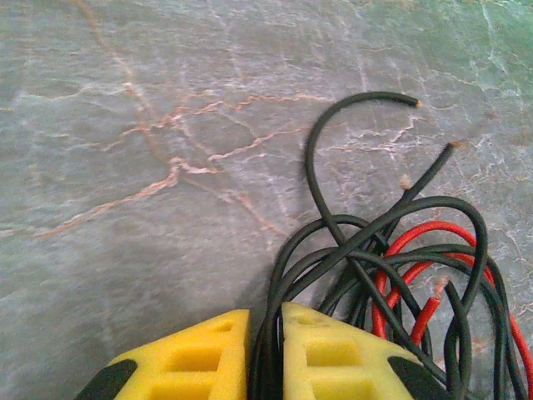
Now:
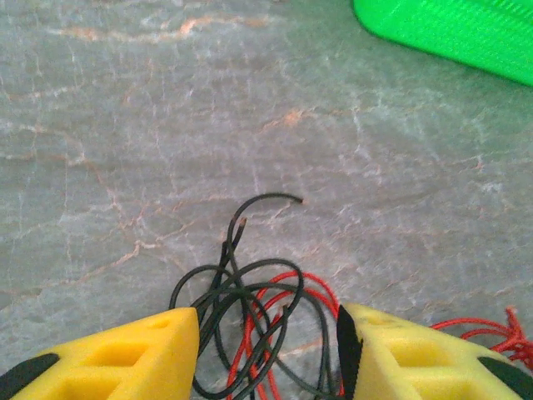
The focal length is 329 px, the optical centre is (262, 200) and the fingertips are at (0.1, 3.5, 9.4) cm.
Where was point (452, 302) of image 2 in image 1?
out of view
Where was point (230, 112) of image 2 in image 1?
out of view
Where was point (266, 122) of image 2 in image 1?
out of view
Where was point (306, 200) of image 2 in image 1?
[433, 120]
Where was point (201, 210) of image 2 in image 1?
[285, 116]
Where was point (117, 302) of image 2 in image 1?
[139, 276]
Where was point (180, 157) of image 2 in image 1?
[245, 21]
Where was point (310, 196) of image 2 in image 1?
[438, 115]
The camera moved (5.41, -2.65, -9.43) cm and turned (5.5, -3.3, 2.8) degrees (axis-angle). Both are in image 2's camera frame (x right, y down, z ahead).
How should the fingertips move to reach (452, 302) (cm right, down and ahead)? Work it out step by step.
Same point in image 1: out of view, so can't triangulate
Depth ≈ 25.1 cm
Right of the camera ≈ 14.7 cm
Down from the camera ≈ 7.9 cm
Offset = (right, down, depth) - fingertips = (14.7, 7.9, 25.1) - (0.1, 3.5, 9.4) = (14.6, 4.4, 15.7) cm
Between the fingers? no
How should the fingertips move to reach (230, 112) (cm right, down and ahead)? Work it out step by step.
Same point in image 1: out of view, so can't triangulate
Depth ≈ 25.0 cm
Right of the camera = (x - centre x) × depth / focal length = (230 - 262) × 25.0 / 329 = -2.4 cm
Down from the camera = (y - centre y) × depth / focal length = (112 - 200) × 25.0 / 329 = -6.7 cm
Offset = (right, down, depth) - fingertips = (-2.4, -6.7, 25.0) - (0.1, 3.5, 9.4) = (-2.5, -10.2, 15.6) cm
Between the fingers? no
